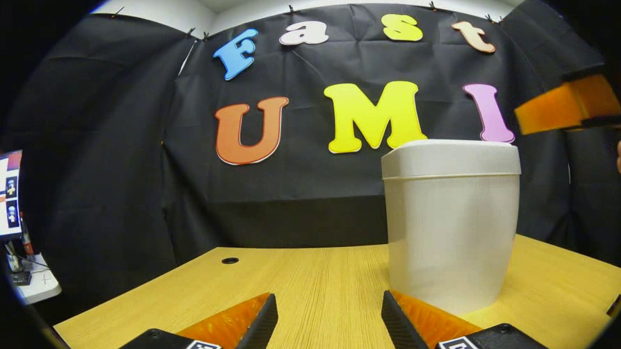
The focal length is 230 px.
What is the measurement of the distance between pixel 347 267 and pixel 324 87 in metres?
0.680

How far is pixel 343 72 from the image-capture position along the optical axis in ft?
2.506

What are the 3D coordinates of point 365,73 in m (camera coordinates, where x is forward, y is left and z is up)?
(0.749, -0.195, 0.446)

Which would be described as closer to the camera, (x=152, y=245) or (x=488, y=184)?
(x=488, y=184)

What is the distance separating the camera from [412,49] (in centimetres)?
73.7

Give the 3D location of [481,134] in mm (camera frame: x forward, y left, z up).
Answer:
(601, -587, 186)

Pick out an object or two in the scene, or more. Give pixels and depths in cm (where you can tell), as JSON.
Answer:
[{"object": "lit screen", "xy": [6, 192]}, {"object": "wooden desk", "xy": [320, 282], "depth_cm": 41.9}, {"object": "garbage bin", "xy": [451, 227], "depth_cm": 21.5}]

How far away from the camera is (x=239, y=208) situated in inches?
29.19

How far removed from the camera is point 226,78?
84.8 cm

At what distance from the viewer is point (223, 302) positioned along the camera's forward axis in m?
0.329

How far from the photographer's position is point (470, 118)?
0.632 metres

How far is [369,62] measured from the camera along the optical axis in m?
0.756

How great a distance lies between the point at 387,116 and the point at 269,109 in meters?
0.419

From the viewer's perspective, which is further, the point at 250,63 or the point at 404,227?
the point at 250,63

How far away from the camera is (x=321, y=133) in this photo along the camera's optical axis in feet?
2.450

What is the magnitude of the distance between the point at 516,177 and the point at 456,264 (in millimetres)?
155

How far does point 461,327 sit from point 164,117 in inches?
42.93

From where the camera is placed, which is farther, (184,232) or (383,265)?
(184,232)
